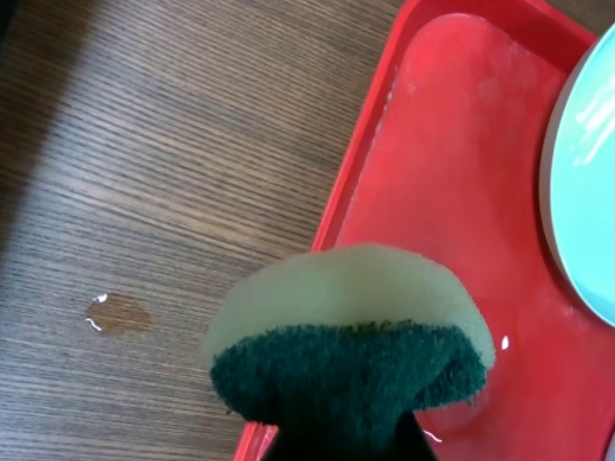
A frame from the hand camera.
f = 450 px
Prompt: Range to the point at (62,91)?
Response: I'd say 18 centimetres.

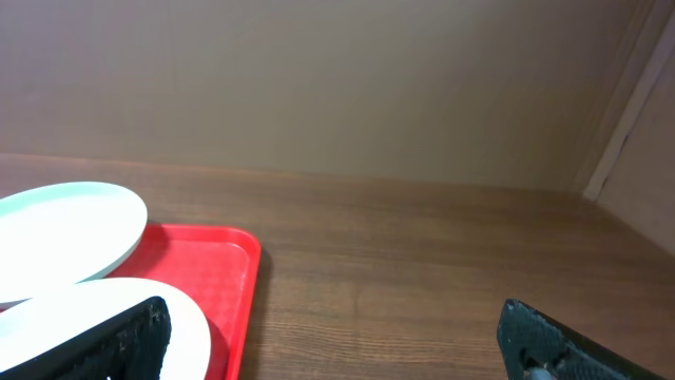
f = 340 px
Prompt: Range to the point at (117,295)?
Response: I'd say 30 centimetres.

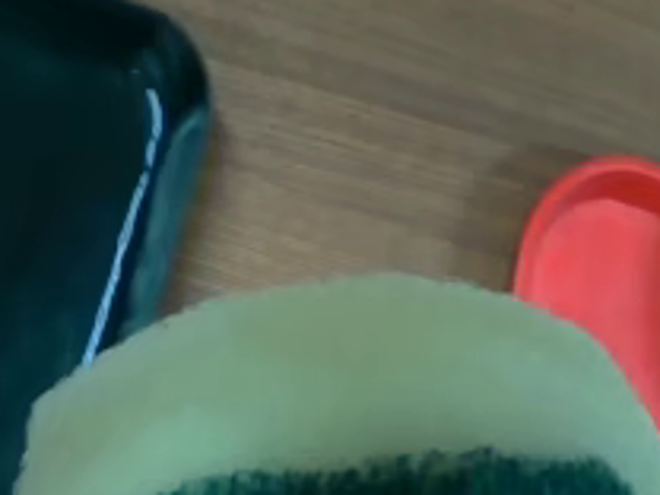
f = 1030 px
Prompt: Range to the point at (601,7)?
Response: I'd say 41 centimetres.

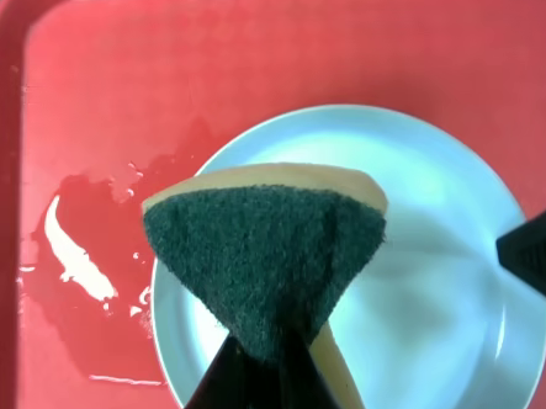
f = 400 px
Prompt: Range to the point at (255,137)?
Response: I'd say 21 centimetres.

